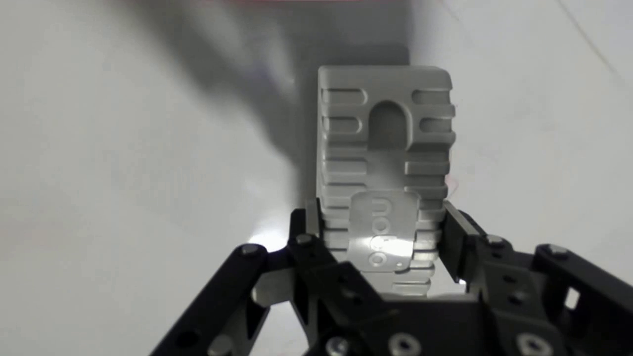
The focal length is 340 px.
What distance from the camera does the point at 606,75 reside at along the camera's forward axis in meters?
0.210

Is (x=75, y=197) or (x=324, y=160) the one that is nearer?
(x=324, y=160)

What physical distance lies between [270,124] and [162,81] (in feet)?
0.183

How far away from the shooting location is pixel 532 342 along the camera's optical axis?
72mm

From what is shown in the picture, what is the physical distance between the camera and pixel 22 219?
0.176 metres

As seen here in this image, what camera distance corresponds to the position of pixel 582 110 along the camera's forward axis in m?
0.215

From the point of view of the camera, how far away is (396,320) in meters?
0.079

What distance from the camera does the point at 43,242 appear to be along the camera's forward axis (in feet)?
0.602

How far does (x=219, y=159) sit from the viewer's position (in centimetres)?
18.3

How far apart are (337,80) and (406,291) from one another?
0.103 metres

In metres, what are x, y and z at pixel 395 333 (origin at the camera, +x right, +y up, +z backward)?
(0.019, -0.034, -0.074)

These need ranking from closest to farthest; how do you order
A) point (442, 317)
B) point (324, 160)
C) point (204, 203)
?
1. point (442, 317)
2. point (324, 160)
3. point (204, 203)

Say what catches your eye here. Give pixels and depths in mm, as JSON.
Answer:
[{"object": "grey eraser", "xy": [386, 167], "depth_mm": 144}]

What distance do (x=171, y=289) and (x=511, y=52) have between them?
243mm

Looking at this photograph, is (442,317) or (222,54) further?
(222,54)

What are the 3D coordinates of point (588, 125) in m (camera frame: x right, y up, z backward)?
(0.180, 0.034, -0.220)

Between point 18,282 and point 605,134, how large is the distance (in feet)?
1.226

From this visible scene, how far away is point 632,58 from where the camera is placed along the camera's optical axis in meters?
0.210
